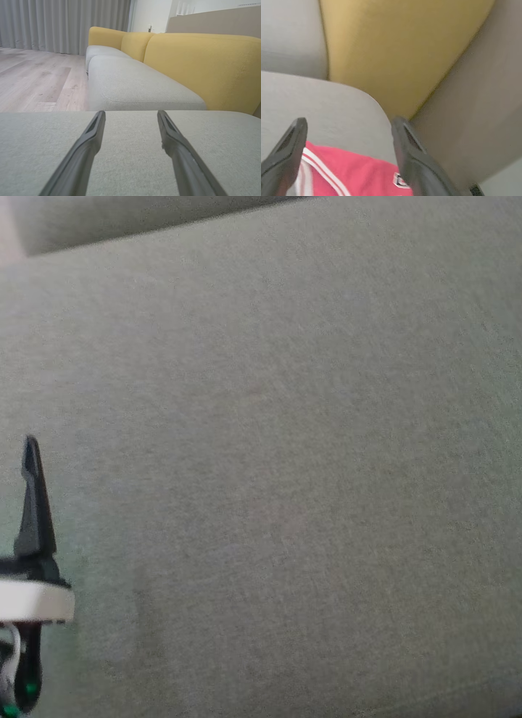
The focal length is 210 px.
**Which one is deeper in the image, the spot at pixel <299, 40> or the yellow sofa backrest at <397, 16>?**
The spot at pixel <299, 40> is more distant.

**Which one is deeper in the image, the spot at pixel <449, 150> or the spot at pixel <321, 114>?**
The spot at pixel <449, 150> is more distant.

**Which one is deeper in the image, the spot at pixel <325, 87> or the spot at pixel <343, 69>?**
The spot at pixel <343, 69> is more distant.

**Which one is deeper in the image, the spot at pixel <519, 62> or the spot at pixel <370, 154>?**
The spot at pixel <519, 62> is more distant.

**Estimate how far the spot at pixel <321, 114> lies from the yellow sofa backrest at <397, 16> in the physical scene. Roughly is fine.**
25 centimetres or so.

**what's the real distance the spot at pixel <370, 154> to the spot at pixel <343, 69>
Roughly is fine.**
Straight line: 27 centimetres.

